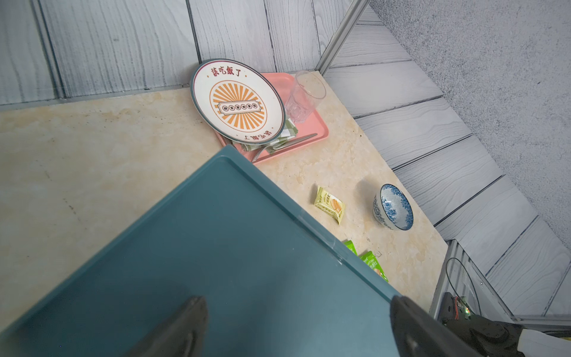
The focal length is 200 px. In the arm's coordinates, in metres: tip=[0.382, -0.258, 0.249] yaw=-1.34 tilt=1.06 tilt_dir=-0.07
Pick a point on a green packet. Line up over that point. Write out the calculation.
Green packet: pixel (369, 255)
Going straight down, the gripper lands at: (273, 301)
Offset right in the picture ≈ 0.310 m
Offset up in the picture ≈ 0.088 m
Picture right, in the arm's axes = (cos(yaw), sin(yaw)) = (cos(-1.34), sin(-1.34)) = (0.229, -0.973)
Picture up, in the arm's axes = (-sin(yaw), cos(yaw)) = (0.973, 0.229)
Move = offset right × picture right + offset up × picture up = 0.310 × (0.229, -0.973) + 0.088 × (0.973, 0.229) = (0.157, -0.281) m
Goal = tip + move = (0.382, -0.258) + (0.157, -0.281) = (0.539, -0.539) m
Distance to move = √(0.157² + (-0.281)²) = 0.322 m
Lined up before the move (within 0.02 m)? 0.322 ≥ 0.02, so no
